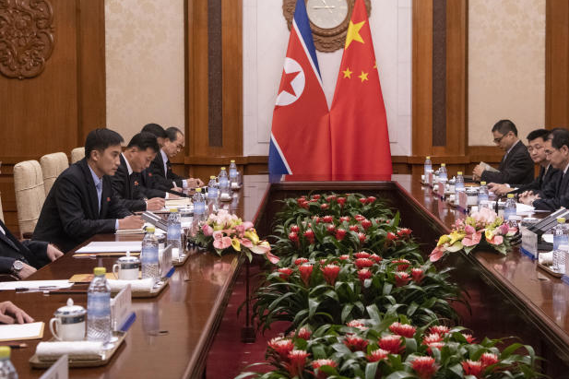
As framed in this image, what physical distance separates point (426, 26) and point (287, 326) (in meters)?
3.86

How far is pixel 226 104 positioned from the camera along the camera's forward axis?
7864 mm

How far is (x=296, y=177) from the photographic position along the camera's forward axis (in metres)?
7.27

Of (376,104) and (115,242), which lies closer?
(115,242)

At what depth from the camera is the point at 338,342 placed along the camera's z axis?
7.69ft

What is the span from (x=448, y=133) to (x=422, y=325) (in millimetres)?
4715

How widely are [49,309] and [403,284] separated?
148 centimetres

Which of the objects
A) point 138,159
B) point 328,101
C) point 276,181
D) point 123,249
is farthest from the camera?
point 328,101

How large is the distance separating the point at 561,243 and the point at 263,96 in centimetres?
511

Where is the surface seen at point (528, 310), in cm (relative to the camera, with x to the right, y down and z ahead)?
(72, 36, 257)

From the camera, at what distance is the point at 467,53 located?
7964 mm

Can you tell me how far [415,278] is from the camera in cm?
346

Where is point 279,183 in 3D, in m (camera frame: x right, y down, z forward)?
(-0.03, -0.05, 6.70)

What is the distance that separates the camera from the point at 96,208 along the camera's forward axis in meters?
4.55

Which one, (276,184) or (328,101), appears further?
(328,101)

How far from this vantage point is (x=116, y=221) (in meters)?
4.29

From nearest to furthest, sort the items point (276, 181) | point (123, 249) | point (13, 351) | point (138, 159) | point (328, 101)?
point (13, 351)
point (123, 249)
point (138, 159)
point (276, 181)
point (328, 101)

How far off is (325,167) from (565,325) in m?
5.76

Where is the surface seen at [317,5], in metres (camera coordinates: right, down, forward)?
(0.31, -1.69, 8.02)

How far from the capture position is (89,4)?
26.3ft

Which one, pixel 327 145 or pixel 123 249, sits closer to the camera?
pixel 123 249

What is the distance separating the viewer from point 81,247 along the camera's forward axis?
3.72 meters

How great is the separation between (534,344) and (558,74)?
5.63 metres
